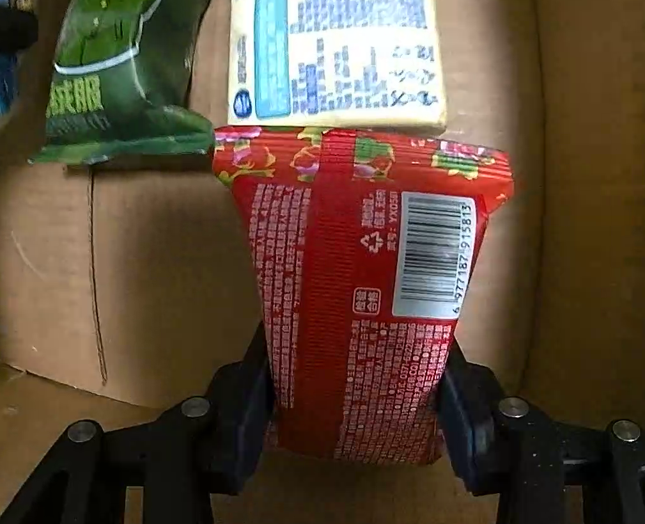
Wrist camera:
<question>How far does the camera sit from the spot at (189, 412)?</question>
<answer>I'd estimate 3 in.</answer>
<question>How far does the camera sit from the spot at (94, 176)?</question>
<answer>I'd estimate 6 in.</answer>
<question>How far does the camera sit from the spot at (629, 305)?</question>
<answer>I'd estimate 3 in.</answer>
